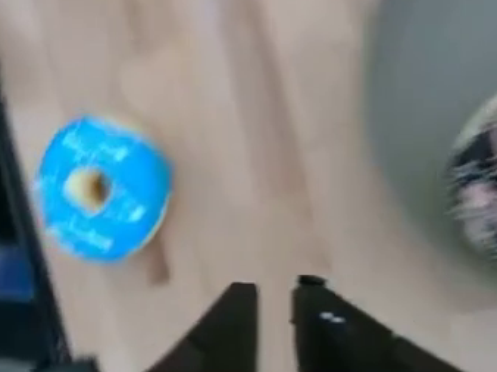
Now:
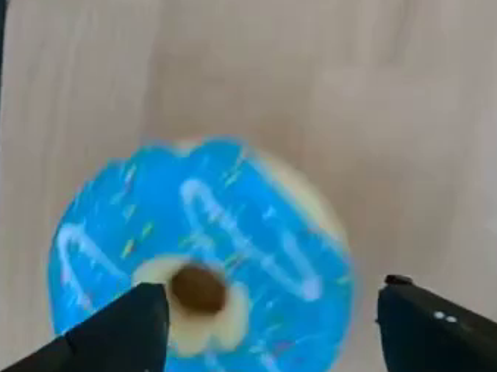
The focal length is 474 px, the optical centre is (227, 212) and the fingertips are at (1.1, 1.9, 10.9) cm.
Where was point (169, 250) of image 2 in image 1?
[74, 166]
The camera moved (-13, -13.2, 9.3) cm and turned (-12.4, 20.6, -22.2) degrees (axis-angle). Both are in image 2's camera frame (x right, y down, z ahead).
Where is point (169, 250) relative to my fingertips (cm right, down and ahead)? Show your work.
In image 1: (74, 166)
Lens distortion: small
Corrected for the turn = (74, 166) rotated by (12.4, -20.6, 22.2) degrees = (-101, -72)
Shift in y = -72 - 250 = -322 px
Pixels from centre = -72 - 212 = -284 px
Depth = (focal length · move down - pixels from centre · move ahead) / shift = (474 · (-13.2) - (-284) · 9.3) / (-322) = (-6256.8 - (-2641.2)) / (-322) = -3615.6 / (-322) = 11.2 cm
Right of the camera = (x - centre x) · depth / focal length = (169 - 227) · 11.2 / 474 = -1.4 cm
Down from the camera = (y - centre y) · depth / focal length = (250 - 212) · 11.2 / 474 = 0.9 cm
From the fingertips = (right, down, depth) - fingertips = (-1.4, 0.9, 11.2) - (1.1, 1.9, 10.9) = (-2.5, -1.0, 0.3) cm
If I closed now, would that point be between the fingertips? maybe
